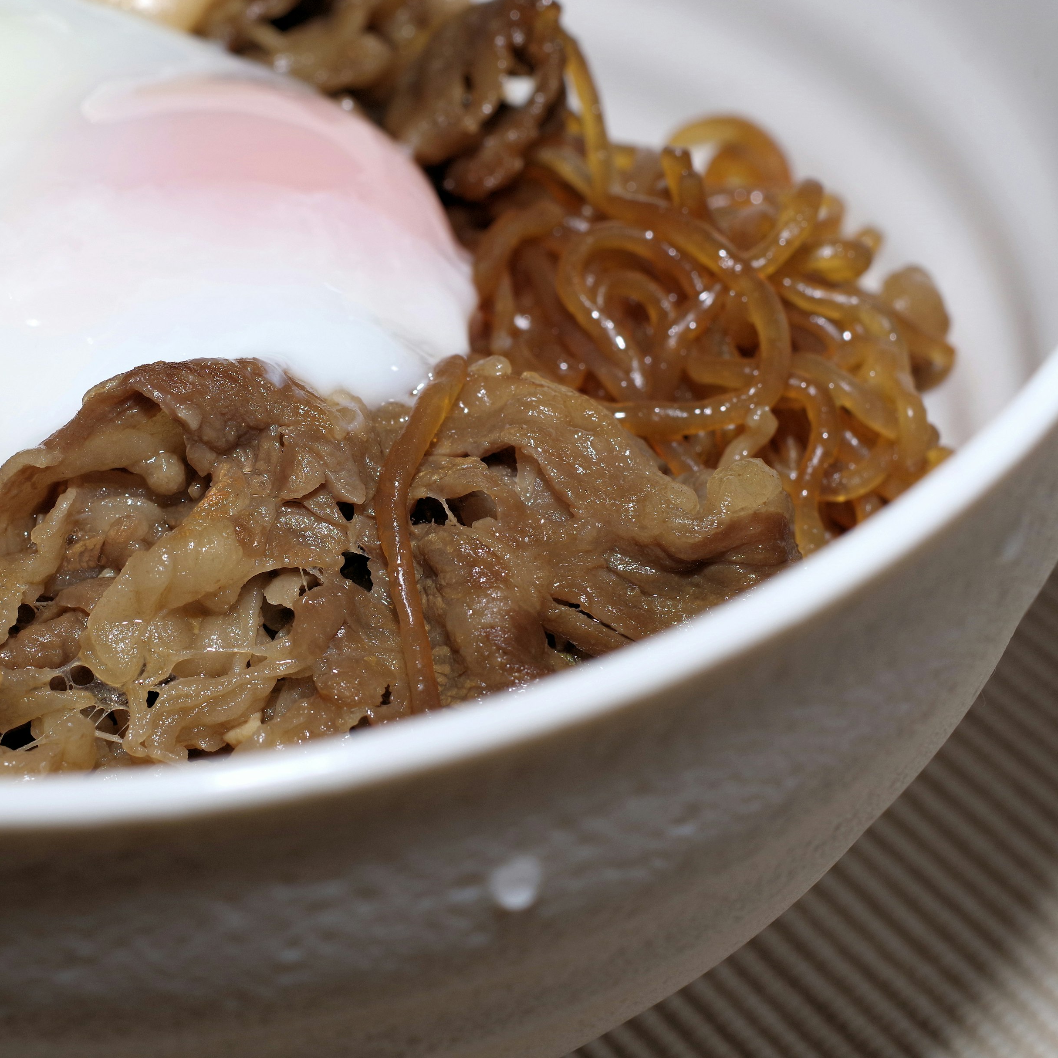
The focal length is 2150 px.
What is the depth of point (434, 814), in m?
0.115
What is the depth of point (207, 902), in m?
0.117
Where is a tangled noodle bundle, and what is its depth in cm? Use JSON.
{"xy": [716, 311], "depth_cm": 17.8}
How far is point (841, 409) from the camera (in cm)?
17.7
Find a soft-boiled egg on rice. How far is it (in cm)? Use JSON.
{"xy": [5, 232], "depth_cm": 17.2}
